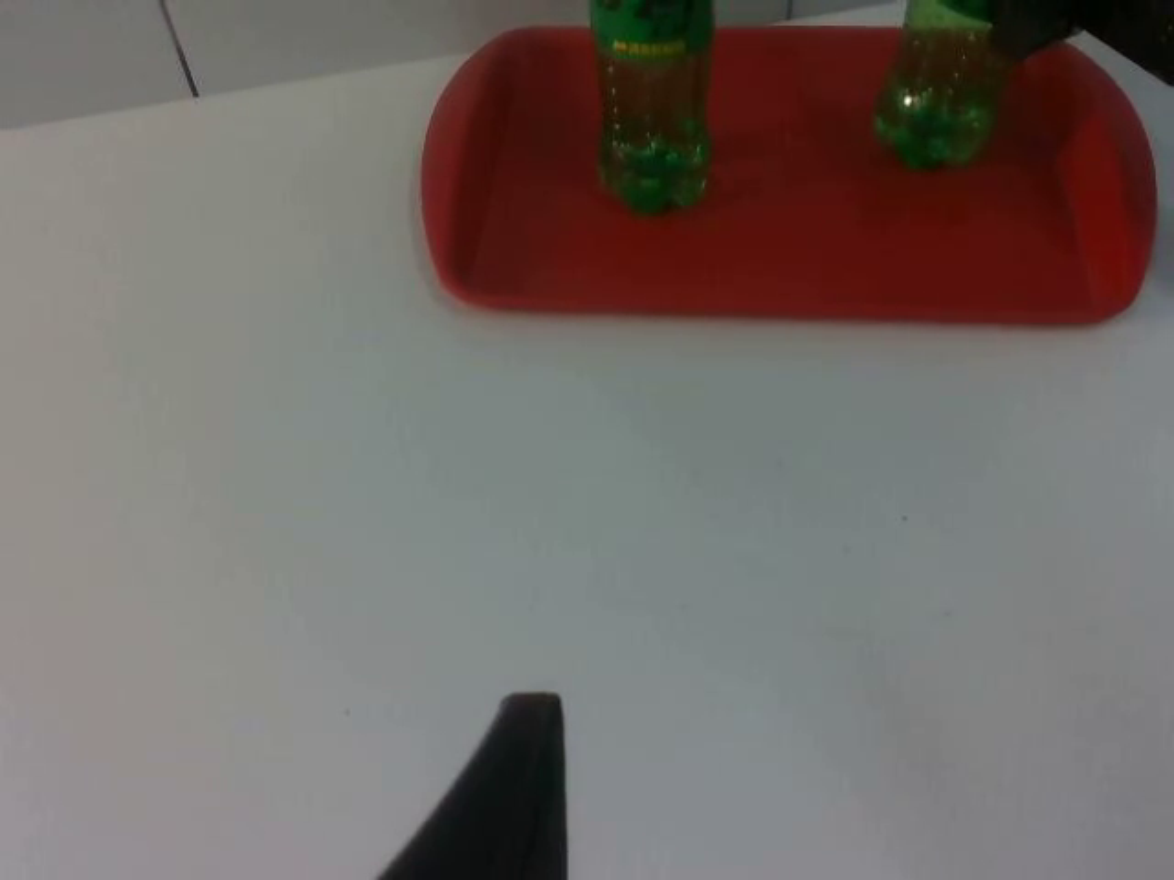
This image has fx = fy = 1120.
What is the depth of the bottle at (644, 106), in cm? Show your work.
True size ≈ 5.2 cm
Edges: (604, 106), (705, 106)
Size in pixels = 705 − 604 = 101 px
Distance = focal length × true size ÷ size in pixels = 1120 × 5.2 ÷ 101 = 57.7 cm
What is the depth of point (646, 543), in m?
0.484
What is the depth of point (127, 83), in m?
0.700
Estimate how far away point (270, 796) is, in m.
0.420
